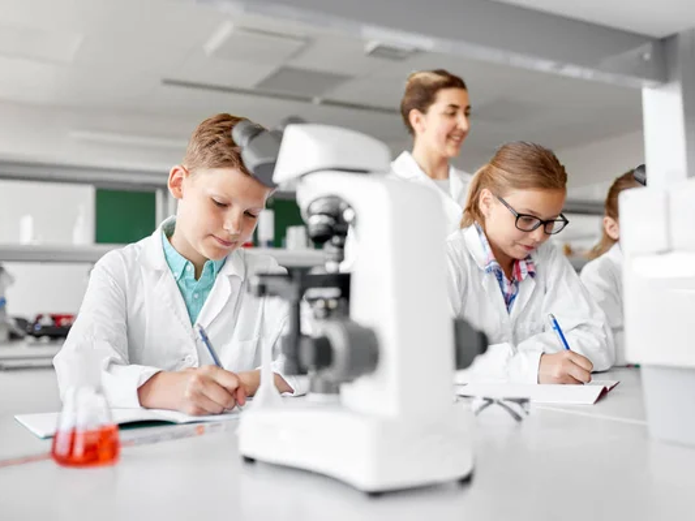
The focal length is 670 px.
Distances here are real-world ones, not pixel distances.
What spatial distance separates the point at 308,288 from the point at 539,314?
4.28 feet

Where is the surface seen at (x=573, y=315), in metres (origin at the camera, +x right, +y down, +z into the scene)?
(0.58, 0.14, 1.69)

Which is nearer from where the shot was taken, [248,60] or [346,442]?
[346,442]

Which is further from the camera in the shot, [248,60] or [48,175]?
[248,60]

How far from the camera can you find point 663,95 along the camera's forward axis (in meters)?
0.90

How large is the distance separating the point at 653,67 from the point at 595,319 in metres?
0.93

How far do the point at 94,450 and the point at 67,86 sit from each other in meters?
4.91

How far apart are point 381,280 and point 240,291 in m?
1.02

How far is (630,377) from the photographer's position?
4.55 ft

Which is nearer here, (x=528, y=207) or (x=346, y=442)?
(x=346, y=442)

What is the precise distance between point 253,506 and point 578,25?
0.63m

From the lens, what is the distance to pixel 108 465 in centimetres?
64

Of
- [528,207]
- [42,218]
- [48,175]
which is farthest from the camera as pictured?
[42,218]

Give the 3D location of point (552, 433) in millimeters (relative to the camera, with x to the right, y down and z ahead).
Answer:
(238, 201, 771)

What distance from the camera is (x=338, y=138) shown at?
1.91 ft

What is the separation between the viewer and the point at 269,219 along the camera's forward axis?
3.03 metres

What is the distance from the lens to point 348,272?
60 cm

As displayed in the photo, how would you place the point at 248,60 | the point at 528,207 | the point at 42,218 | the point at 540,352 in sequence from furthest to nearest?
the point at 42,218 → the point at 248,60 → the point at 528,207 → the point at 540,352

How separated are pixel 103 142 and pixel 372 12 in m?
5.45

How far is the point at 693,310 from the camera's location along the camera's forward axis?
2.04 feet

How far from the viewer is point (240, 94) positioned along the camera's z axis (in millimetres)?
5139

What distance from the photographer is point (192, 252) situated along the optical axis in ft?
4.90

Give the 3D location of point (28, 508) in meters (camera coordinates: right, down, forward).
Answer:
(-0.24, 0.19, 0.51)
